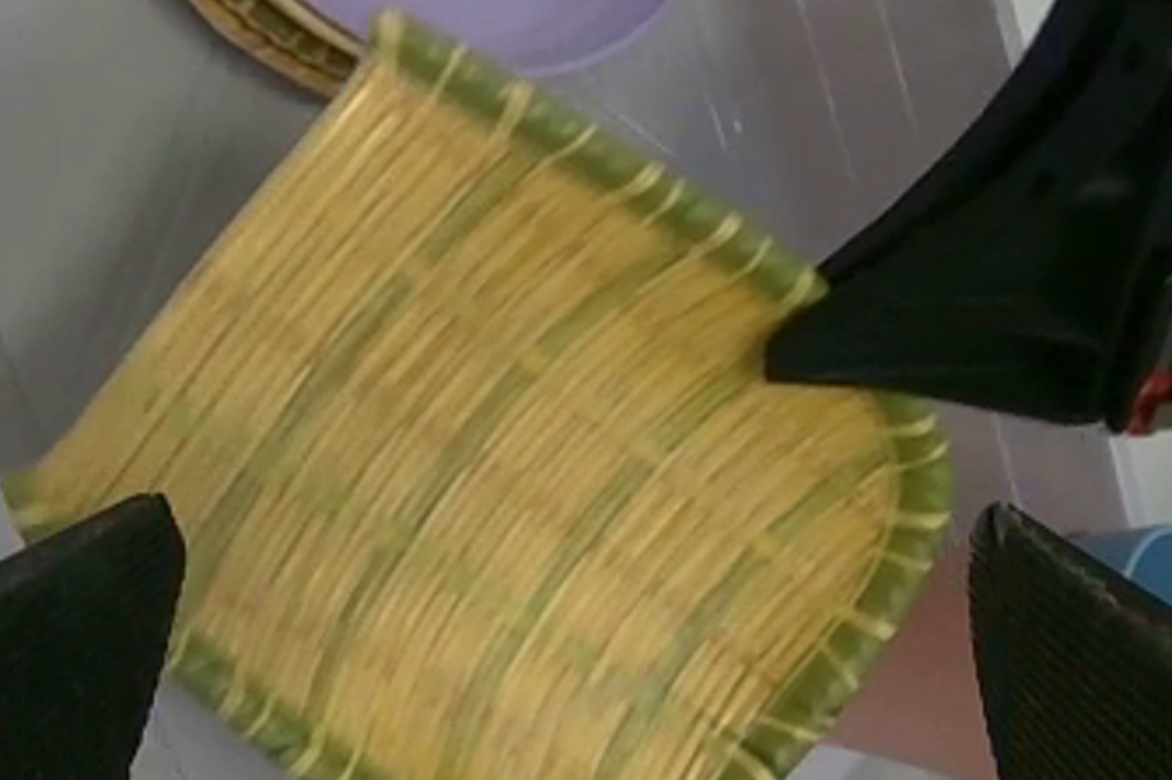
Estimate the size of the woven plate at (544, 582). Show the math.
Physical size ≈ 15.9 cm
Edge pixels: (291, 769), (730, 215)
Size in pixels = sqrt((730 - 291)^2 + (769 - 215)^2) = 707 px
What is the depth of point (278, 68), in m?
0.374
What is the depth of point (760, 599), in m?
0.359
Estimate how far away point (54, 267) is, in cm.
34.6
